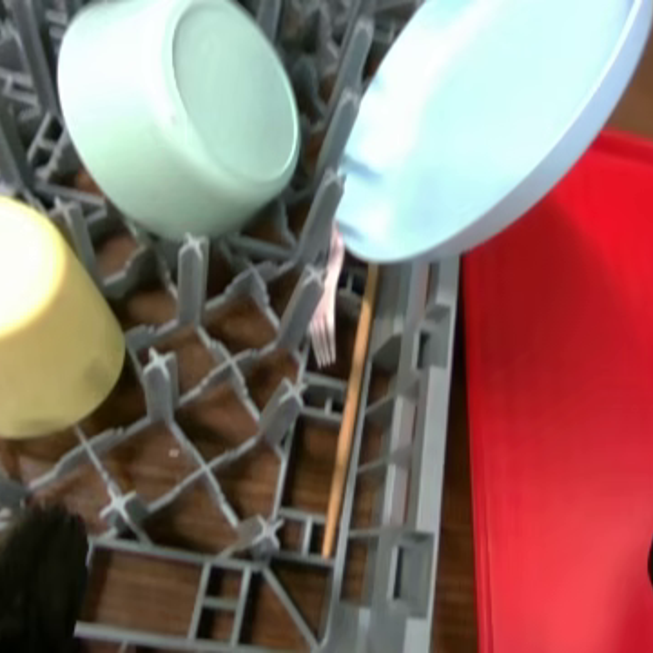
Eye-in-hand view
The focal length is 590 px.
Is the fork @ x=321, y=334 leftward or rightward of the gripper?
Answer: left
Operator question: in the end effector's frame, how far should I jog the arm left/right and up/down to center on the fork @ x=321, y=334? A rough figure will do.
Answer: left 3 centimeters, down 7 centimeters
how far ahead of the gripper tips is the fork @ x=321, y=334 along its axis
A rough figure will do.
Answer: 21 centimeters
